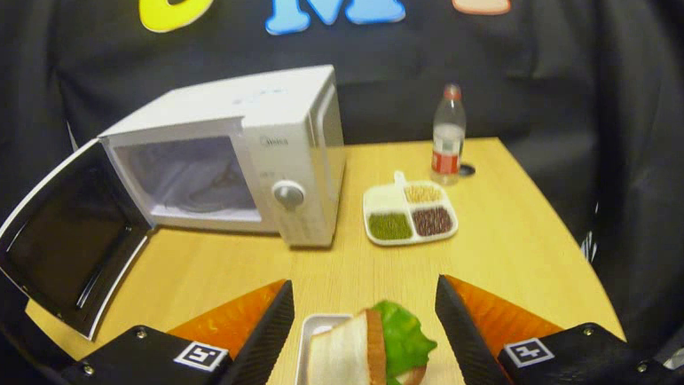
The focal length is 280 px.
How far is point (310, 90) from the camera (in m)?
0.429
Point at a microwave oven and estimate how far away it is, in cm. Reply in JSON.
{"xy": [288, 131], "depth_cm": 32.1}
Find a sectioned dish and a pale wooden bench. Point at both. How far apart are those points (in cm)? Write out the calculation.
Sectioned dish: pixel (410, 214), depth ≈ 48.0 cm
Pale wooden bench: pixel (501, 238), depth ≈ 41.5 cm
Difference across the image ≈ 15.4 cm
Depth difference = 48.0 − 41.5 = 6.5 cm
Distance = √(difference across the image² + depth difference²) = √(15.4² + 6.5²) = 16.7 cm
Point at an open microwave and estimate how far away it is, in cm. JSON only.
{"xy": [235, 149], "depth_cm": 34.9}
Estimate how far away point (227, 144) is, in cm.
41.3
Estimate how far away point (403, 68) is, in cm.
65.7
